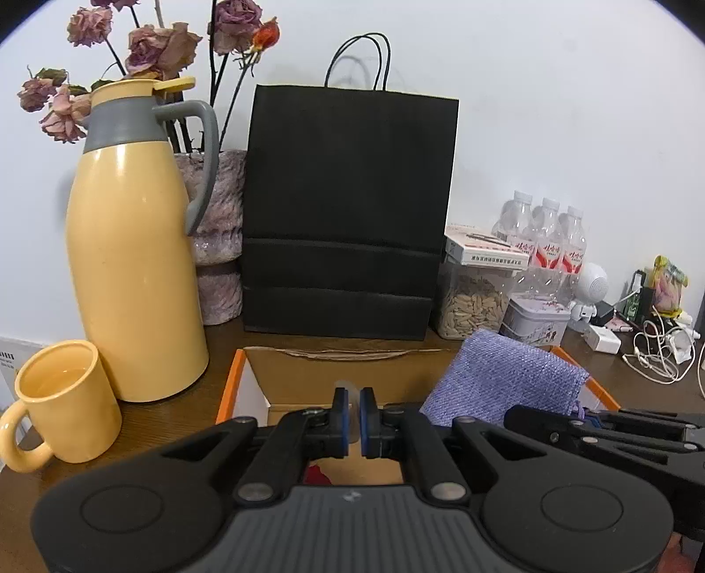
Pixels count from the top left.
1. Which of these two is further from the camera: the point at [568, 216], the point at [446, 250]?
point at [568, 216]
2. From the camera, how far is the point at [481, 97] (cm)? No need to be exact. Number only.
41
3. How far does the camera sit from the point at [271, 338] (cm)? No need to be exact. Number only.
43
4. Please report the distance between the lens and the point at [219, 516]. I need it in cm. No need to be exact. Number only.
5
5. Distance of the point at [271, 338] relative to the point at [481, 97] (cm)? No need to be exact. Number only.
50
